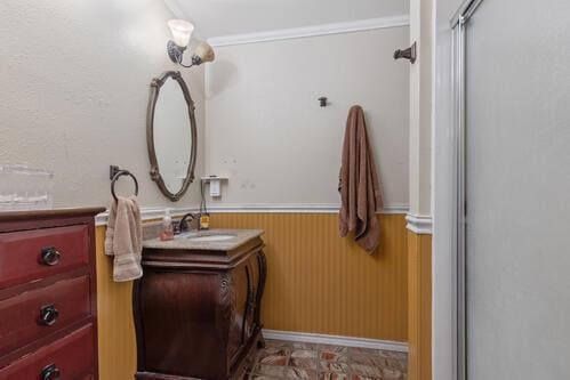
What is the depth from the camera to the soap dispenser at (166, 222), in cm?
162.8
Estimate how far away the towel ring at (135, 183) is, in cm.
137.8
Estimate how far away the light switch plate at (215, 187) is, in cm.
228.5
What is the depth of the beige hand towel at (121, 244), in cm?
126.3
